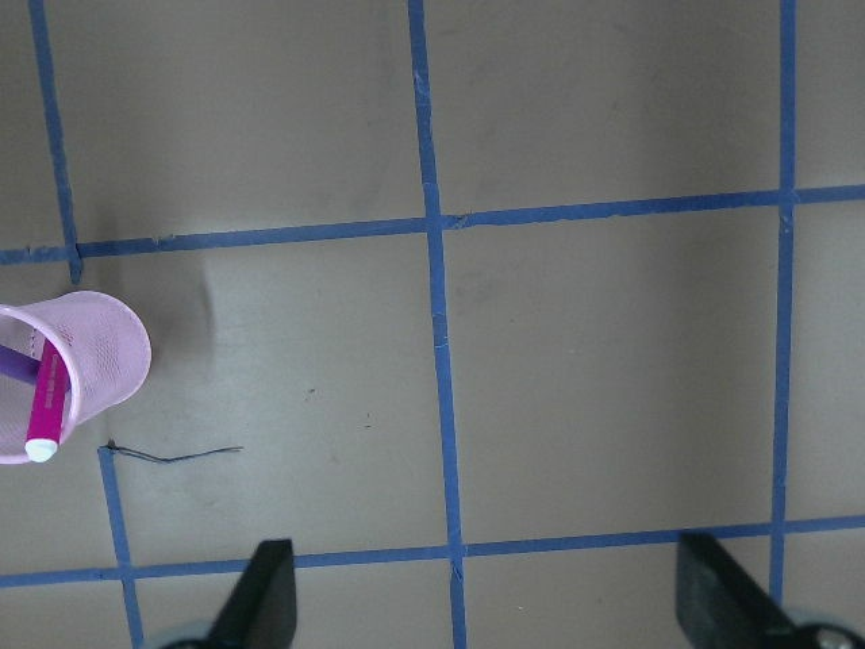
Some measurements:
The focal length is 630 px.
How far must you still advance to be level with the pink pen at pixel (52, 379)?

around 20.7 cm

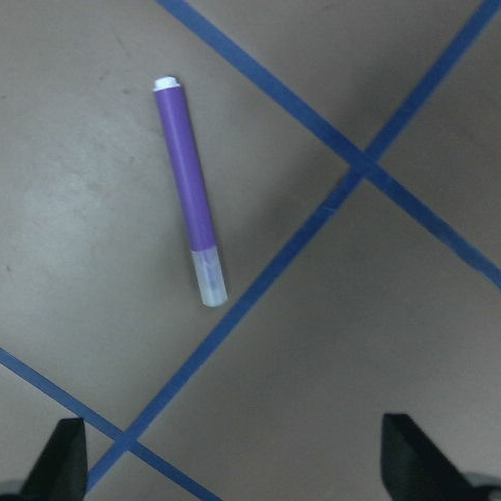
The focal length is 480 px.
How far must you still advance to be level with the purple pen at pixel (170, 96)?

around 11.1 cm

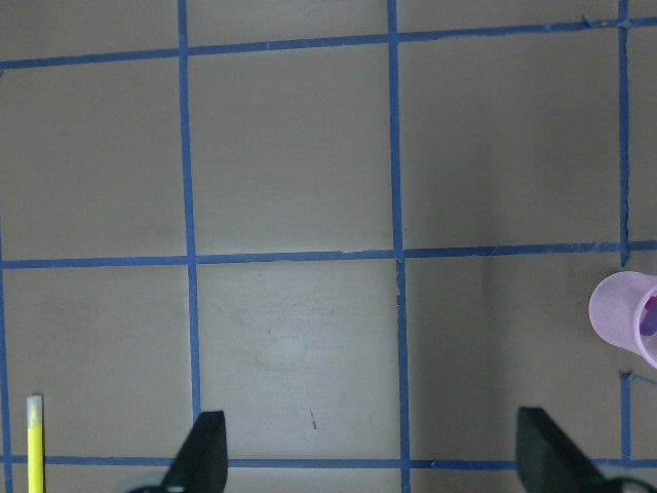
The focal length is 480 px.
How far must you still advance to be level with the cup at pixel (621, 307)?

around 28.9 cm

